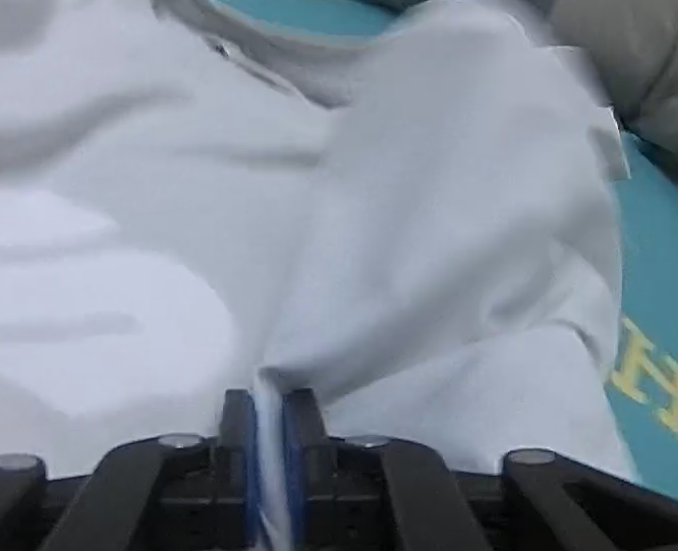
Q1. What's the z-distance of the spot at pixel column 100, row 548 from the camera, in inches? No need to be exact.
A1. 3

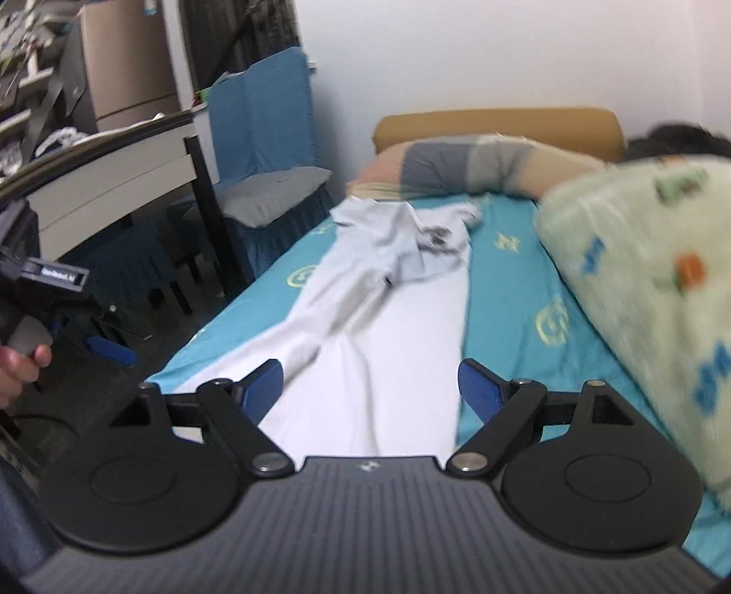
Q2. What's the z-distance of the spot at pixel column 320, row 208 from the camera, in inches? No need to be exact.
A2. 47

